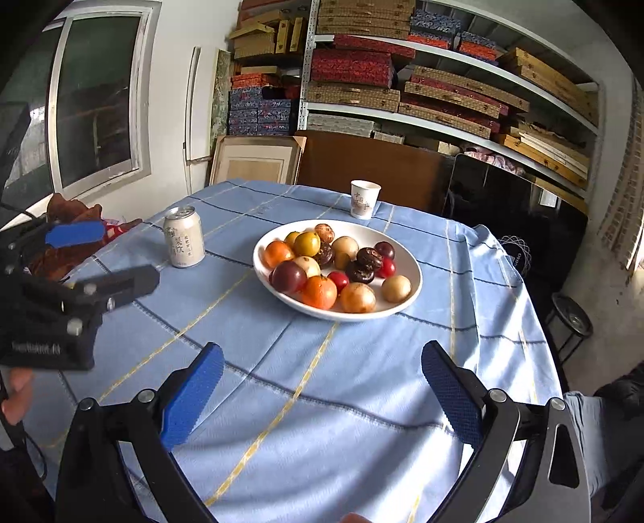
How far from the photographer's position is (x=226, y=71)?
120.1cm

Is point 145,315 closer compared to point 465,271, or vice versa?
point 145,315

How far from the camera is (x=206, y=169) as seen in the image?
1512 mm

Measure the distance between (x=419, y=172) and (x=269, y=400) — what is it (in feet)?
4.354

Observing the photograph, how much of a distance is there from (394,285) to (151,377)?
0.321 meters

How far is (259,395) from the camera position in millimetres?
215

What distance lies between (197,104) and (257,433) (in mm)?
1743

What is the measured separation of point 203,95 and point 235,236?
1.437 metres

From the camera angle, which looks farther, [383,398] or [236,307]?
[236,307]

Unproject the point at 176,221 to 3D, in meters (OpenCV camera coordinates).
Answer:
(-0.219, -0.079, 0.319)

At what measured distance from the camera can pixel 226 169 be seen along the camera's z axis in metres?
1.461

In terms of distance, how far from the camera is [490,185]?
3.311ft

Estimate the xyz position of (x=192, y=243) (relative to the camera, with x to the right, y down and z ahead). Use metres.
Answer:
(-0.205, -0.049, 0.349)

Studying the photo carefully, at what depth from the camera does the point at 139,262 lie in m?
0.357

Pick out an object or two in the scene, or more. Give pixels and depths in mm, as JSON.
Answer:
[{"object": "can", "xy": [184, 237], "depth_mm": 333}, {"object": "fruits", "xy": [339, 280], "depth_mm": 325}, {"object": "cup", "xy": [364, 199], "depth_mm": 559}]

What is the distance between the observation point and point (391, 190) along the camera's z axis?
1.304 metres

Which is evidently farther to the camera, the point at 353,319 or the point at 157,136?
the point at 157,136

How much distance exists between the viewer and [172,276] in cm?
34.4
